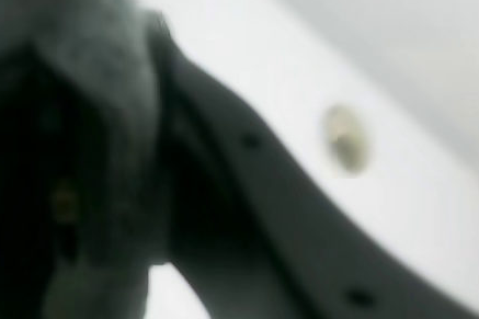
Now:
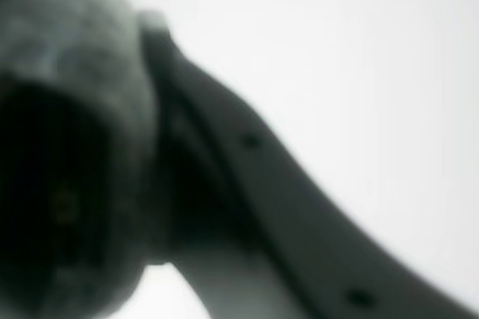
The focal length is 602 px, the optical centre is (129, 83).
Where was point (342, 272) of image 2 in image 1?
on the gripper
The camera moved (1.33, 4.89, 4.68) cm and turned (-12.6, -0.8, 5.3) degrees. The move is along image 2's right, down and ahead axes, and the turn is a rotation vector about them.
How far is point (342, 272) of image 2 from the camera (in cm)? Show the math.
Match in image 1: it moves with the camera, so can't triangulate
Depth ≈ 6.2 cm
